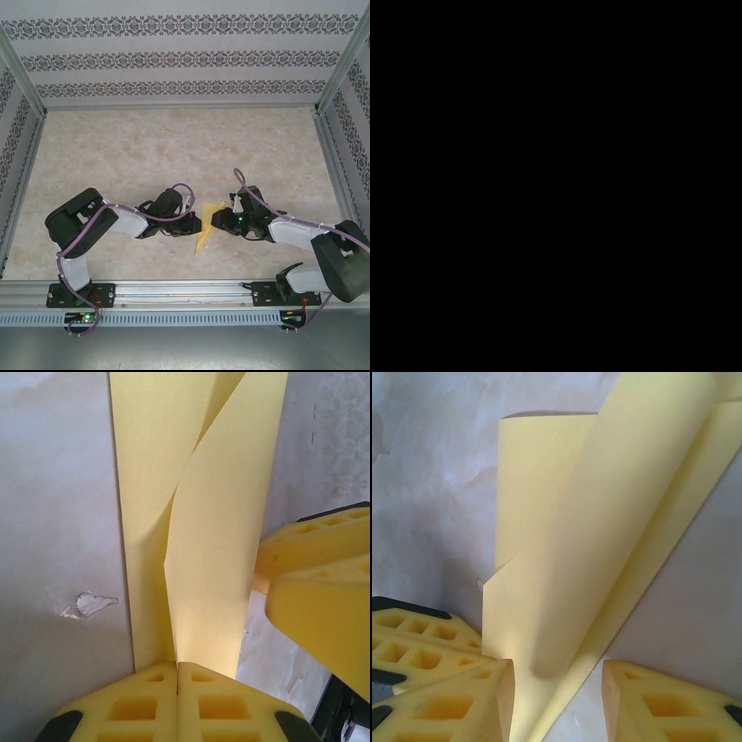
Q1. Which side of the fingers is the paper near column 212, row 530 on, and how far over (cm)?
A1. 1.1 cm right

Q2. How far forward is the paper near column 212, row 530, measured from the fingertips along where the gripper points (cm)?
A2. 2.8 cm

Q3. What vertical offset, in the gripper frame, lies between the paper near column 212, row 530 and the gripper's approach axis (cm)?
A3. 3.7 cm up

